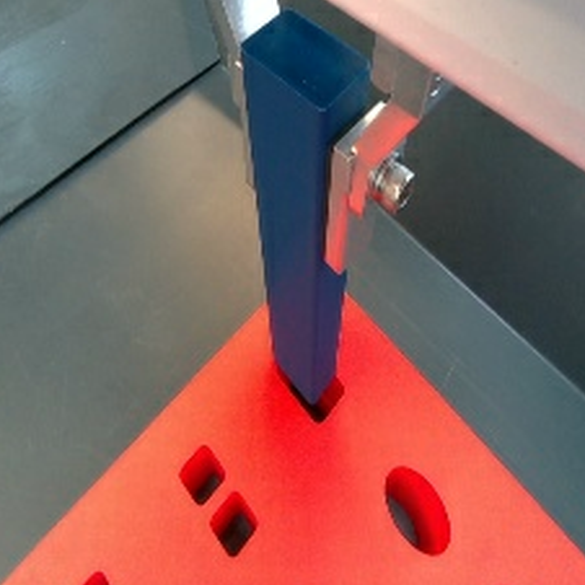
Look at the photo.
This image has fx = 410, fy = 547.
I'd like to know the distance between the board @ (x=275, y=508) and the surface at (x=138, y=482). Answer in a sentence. The distance from the board @ (x=275, y=508) to the surface at (x=138, y=482) is 7.1 centimetres.
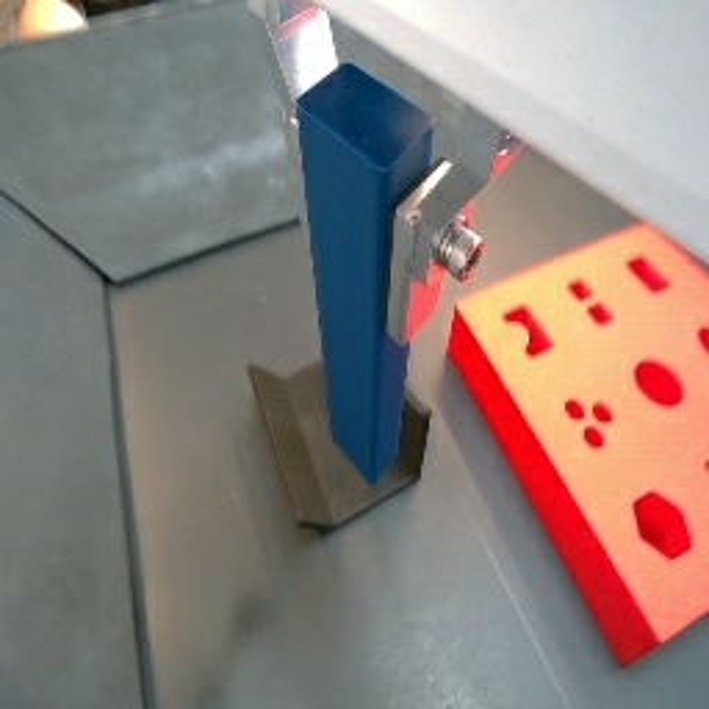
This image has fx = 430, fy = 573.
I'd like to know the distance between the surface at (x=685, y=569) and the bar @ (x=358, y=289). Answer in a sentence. The distance from the surface at (x=685, y=569) to the bar @ (x=358, y=289) is 27.1 centimetres.
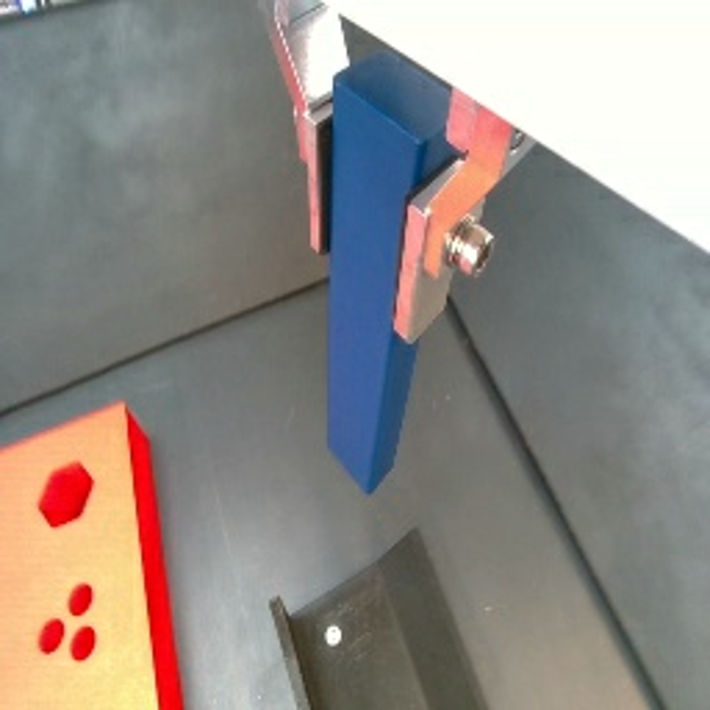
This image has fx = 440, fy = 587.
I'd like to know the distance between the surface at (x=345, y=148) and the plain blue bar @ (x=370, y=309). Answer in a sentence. The distance from the surface at (x=345, y=148) to the plain blue bar @ (x=370, y=309) is 4.4 centimetres.
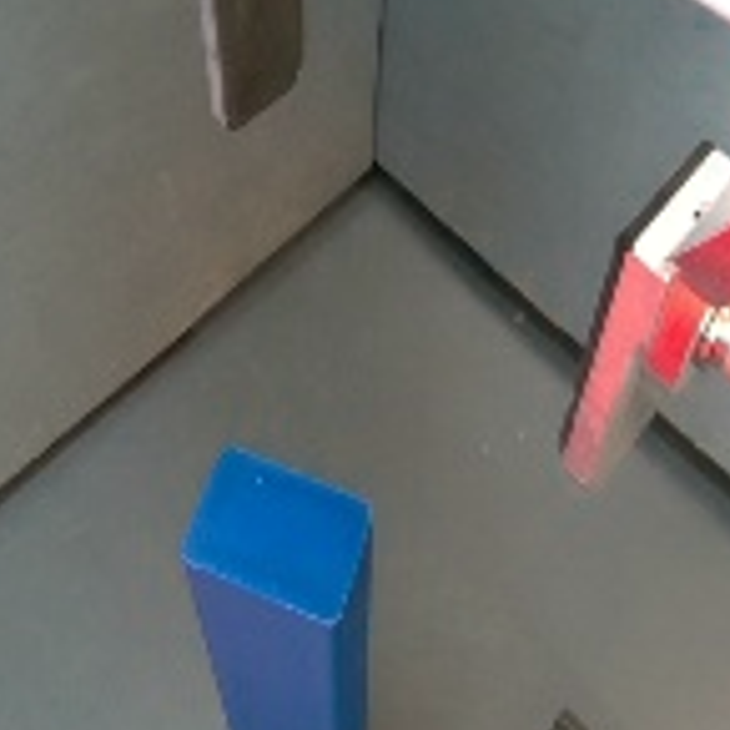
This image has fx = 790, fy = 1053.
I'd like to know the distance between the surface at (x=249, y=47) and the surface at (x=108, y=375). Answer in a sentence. The distance from the surface at (x=249, y=47) to the surface at (x=108, y=375) is 22.5 centimetres.
